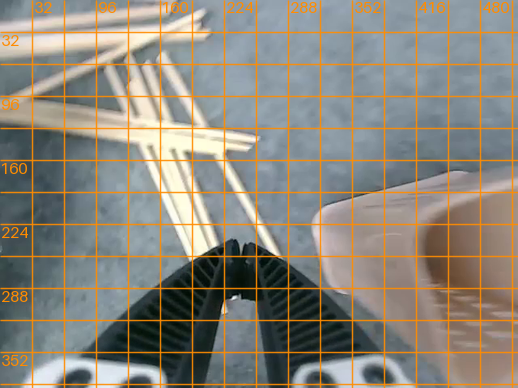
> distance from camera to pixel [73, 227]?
about 27.3cm
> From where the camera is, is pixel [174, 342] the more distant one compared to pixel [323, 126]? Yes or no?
no
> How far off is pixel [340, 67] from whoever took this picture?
about 30.4cm
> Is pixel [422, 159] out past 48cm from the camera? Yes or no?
no
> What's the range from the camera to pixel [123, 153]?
about 28.0cm
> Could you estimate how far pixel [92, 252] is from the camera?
about 27.3cm
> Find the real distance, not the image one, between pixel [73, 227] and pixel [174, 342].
about 22.4cm
